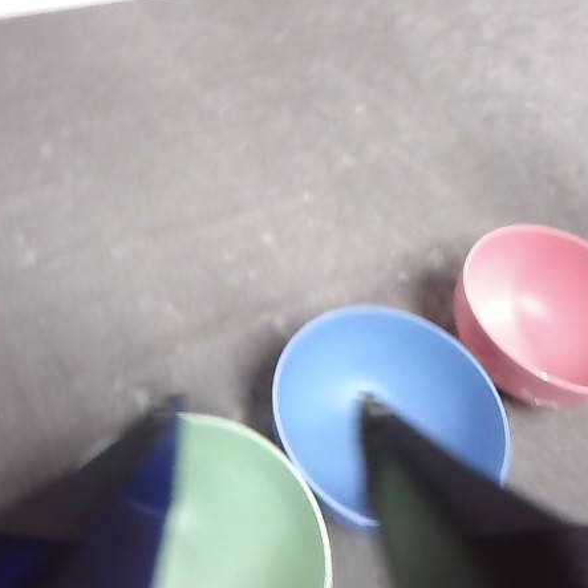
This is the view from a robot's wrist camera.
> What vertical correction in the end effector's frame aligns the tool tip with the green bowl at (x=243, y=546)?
Shift 7.8 in down.
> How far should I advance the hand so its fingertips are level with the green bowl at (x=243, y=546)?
Approximately 6.7 in.
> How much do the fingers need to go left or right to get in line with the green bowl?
It comes to 0.6 in left.
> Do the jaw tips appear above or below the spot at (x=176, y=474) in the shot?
In the shot, the jaw tips are above the spot at (x=176, y=474).
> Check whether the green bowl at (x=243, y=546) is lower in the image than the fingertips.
Yes.
